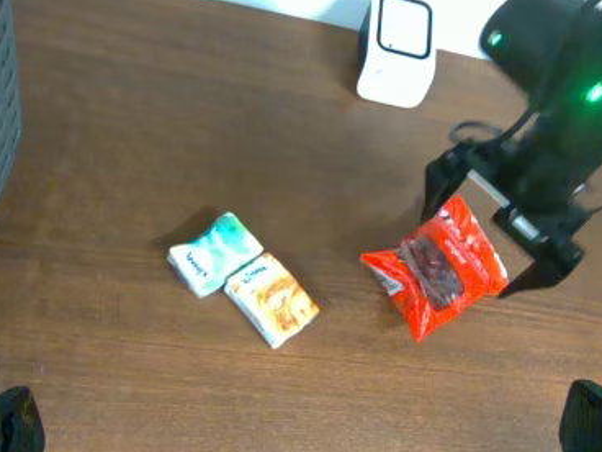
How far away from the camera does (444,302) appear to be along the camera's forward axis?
1.595 feet

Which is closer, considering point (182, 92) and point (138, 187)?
point (138, 187)

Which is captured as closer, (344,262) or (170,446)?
(170,446)

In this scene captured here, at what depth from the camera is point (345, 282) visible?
54.4 cm

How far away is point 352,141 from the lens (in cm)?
64.6

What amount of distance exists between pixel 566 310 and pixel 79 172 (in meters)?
0.548

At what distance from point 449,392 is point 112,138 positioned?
16.88 inches

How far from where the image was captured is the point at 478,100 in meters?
0.745

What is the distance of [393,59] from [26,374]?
51.0 cm

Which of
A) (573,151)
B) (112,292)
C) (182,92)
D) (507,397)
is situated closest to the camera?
(573,151)

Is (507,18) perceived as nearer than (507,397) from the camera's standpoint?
Yes

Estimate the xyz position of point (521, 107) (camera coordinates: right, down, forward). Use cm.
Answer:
(31.9, -17.2, 76.4)

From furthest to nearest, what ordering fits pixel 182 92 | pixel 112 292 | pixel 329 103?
1. pixel 329 103
2. pixel 182 92
3. pixel 112 292

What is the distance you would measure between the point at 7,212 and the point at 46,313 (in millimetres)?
110

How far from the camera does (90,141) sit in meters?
0.554

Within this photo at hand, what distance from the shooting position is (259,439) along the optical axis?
0.447 metres

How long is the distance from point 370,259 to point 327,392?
0.436 feet

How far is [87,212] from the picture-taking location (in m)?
0.513

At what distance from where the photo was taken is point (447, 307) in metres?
0.488

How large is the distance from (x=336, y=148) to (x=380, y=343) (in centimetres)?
23.9

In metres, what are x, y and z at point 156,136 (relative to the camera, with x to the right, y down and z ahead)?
(-0.157, -0.097, 0.577)

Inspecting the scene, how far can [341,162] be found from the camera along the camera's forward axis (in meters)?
0.624

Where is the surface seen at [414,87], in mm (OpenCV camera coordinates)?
(144, -175, 670)
